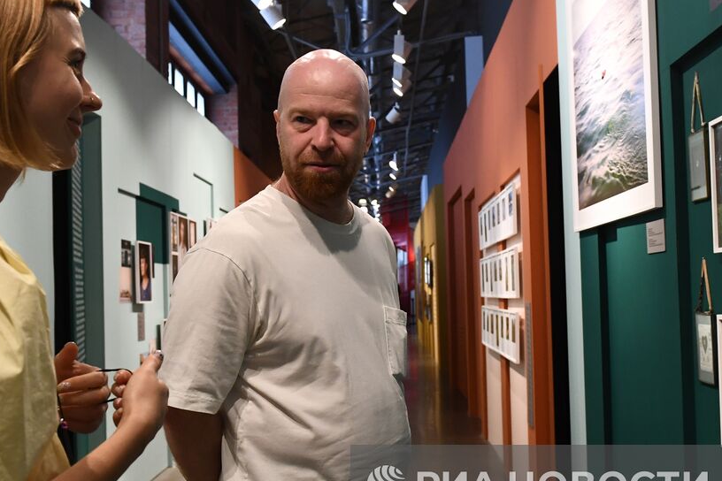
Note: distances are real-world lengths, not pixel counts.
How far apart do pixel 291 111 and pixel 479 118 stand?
6.54m

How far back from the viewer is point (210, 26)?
12.2m

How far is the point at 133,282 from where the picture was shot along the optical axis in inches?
279

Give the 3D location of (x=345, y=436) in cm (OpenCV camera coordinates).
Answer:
(-3, 42, 183)

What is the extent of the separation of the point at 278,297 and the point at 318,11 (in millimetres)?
12824

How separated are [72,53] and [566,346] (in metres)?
3.90

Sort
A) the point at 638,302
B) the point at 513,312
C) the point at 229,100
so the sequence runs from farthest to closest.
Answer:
the point at 229,100
the point at 513,312
the point at 638,302

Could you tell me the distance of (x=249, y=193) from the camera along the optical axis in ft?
42.6

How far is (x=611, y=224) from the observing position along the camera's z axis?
11.2ft

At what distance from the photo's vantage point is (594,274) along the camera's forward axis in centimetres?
363

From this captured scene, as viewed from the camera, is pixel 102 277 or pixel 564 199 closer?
pixel 564 199

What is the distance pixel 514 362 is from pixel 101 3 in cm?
617

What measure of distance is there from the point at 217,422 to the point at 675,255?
153cm

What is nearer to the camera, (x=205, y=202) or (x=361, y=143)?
(x=361, y=143)

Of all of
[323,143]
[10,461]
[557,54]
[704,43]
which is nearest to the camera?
[10,461]

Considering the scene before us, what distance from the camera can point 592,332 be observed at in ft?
12.2

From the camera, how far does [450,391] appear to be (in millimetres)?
12856

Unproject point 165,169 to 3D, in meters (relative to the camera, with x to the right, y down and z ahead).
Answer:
(-1.89, -0.69, 8.23)

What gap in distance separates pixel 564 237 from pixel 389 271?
267 centimetres

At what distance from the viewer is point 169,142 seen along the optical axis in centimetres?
838

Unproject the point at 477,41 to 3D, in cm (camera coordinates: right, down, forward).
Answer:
(151, -259, 1101)

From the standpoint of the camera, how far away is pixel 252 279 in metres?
1.86

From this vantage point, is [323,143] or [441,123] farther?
[441,123]
